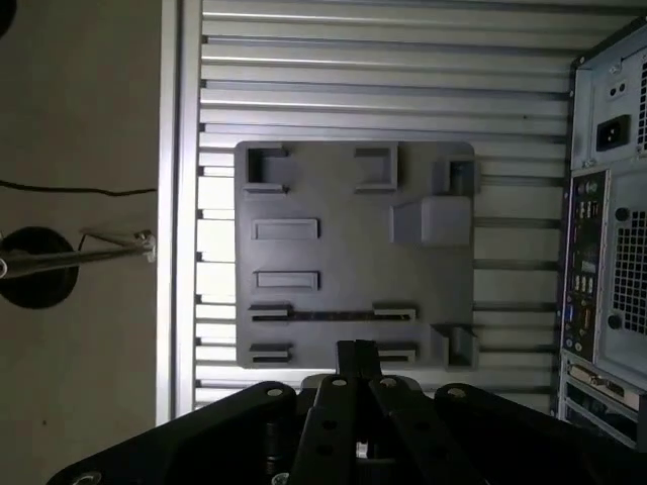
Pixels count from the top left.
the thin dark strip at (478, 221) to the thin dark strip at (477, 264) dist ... 3.9 cm.
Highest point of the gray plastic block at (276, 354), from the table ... 2.3 cm.
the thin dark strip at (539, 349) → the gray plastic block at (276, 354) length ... 24.5 cm.
